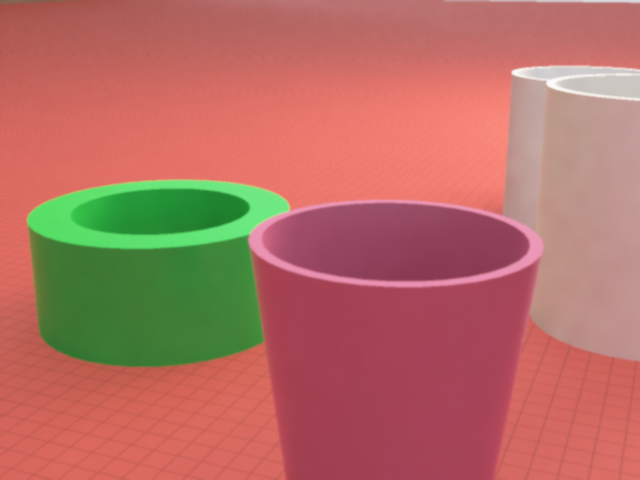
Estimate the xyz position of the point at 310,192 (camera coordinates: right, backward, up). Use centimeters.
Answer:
(-0.7, -59.5, 3.3)

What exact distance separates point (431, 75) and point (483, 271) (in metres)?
1.08

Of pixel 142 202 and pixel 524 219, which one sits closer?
pixel 142 202

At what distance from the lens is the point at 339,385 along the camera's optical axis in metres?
0.18

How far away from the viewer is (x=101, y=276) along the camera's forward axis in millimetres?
322

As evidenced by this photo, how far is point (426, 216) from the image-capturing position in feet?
0.77

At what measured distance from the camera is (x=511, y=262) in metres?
0.21

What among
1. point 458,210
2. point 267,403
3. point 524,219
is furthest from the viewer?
point 524,219

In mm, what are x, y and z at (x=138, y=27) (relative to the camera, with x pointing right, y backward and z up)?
(-507, -2404, 593)

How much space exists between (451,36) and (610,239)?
5.906 ft

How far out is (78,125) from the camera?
0.86 m

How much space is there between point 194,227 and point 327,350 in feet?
0.78

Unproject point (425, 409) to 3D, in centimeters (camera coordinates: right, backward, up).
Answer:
(2.3, -18.5, -3.6)

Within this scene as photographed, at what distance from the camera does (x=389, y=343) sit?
7.00 inches

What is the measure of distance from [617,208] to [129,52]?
1448mm

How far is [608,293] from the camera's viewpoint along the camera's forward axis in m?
0.33

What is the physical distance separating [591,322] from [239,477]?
0.526 ft

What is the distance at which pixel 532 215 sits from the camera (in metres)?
0.50

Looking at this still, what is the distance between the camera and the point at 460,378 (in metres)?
0.18

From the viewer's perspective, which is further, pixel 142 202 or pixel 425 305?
pixel 142 202

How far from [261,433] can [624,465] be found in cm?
11.5

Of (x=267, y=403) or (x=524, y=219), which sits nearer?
(x=267, y=403)

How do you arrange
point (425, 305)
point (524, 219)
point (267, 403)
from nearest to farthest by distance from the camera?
1. point (425, 305)
2. point (267, 403)
3. point (524, 219)
